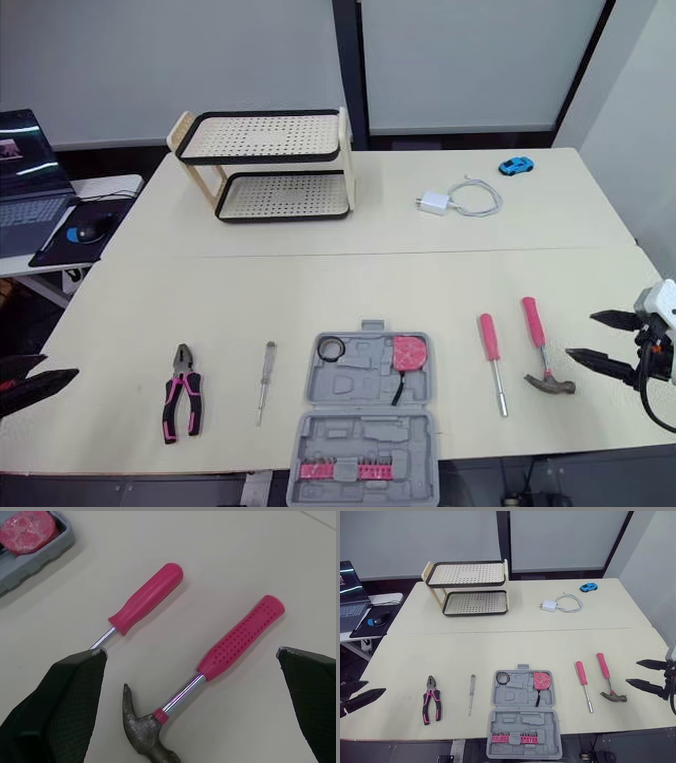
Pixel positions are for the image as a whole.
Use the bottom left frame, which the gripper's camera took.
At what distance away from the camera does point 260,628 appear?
0.223 metres

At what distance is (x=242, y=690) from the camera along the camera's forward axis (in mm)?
216

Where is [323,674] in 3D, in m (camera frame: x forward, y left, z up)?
(0.073, -0.045, -0.011)

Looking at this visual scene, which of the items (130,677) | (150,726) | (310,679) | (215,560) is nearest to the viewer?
(310,679)

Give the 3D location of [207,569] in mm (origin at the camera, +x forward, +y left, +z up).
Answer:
(263, -41, 70)

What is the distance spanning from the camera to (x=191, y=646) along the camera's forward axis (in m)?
0.234

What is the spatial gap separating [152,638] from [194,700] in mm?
68

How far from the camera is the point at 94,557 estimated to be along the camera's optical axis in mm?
275

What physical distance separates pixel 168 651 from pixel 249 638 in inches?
2.90

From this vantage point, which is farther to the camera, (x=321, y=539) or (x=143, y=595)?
(x=321, y=539)

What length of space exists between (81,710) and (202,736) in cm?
15.1

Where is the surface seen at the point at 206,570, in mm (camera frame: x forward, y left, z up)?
(263, -41, 69)

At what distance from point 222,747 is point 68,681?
6.58 inches

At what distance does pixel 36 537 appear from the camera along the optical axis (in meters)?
0.256

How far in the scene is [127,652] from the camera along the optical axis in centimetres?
23.4

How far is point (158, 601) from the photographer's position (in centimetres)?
24.2

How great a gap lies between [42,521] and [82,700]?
10.08 inches

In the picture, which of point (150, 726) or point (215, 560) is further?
point (215, 560)

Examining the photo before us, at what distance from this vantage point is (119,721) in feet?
0.696

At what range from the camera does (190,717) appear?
211 mm

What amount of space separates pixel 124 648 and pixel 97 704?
0.144 metres

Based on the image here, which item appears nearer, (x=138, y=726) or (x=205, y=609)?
(x=138, y=726)

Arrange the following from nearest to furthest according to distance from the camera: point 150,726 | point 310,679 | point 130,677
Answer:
point 310,679 < point 150,726 < point 130,677
